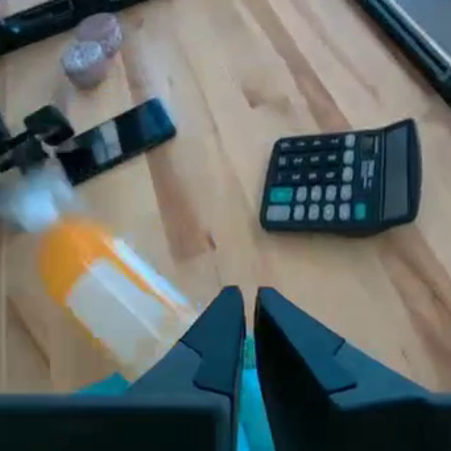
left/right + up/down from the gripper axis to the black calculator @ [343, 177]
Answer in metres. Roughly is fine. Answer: Right by 0.11 m; down by 0.04 m
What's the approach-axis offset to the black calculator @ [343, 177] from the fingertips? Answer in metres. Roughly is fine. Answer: 0.31 m
